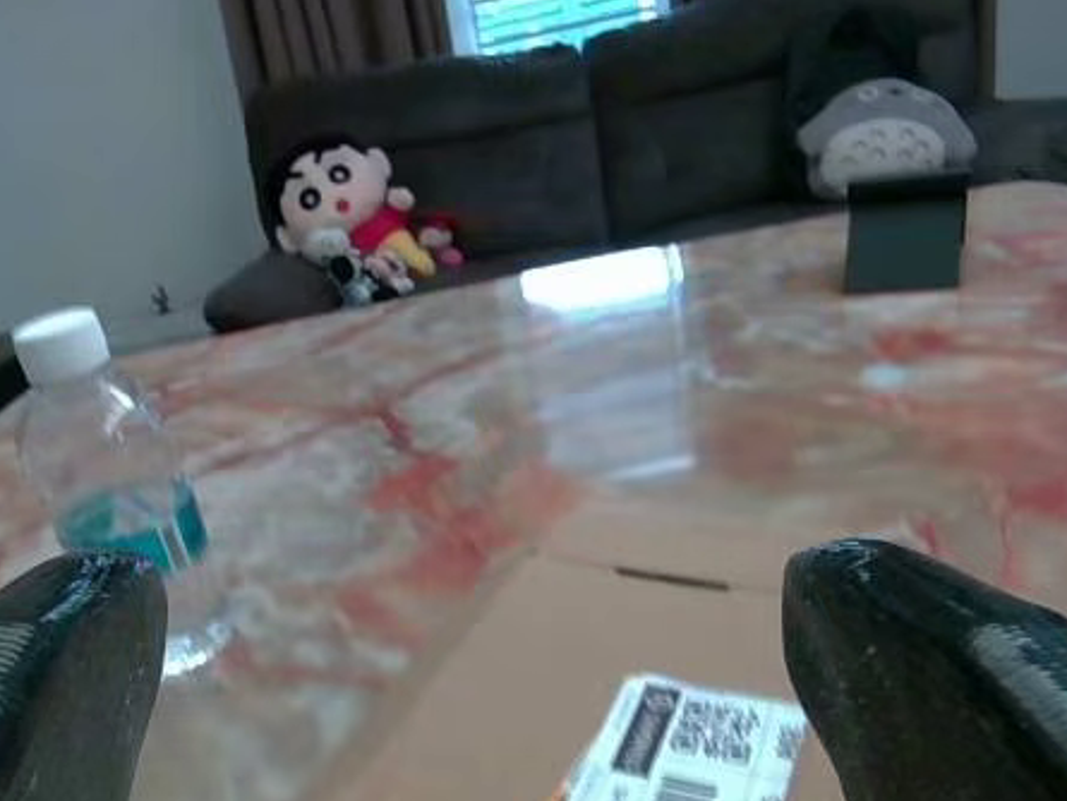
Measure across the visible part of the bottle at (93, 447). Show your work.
Actual span ≈ 14.1 cm
Edge pixels: (28, 322), (205, 662)
Apparent span = sqrt((205 - 28)^2 + (662 - 322)^2) = 383 px
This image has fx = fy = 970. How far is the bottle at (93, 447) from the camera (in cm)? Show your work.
Depth = focal length * actual span / apparent span = 970 * 14.1 / 383 = 35.7 cm
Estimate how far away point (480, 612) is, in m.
0.348
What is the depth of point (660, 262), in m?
0.785
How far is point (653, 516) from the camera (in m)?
0.405
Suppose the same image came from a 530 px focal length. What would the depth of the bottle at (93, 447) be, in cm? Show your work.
Depth = focal length * actual span / apparent span = 530 * 14.1 / 383 = 19.5 cm
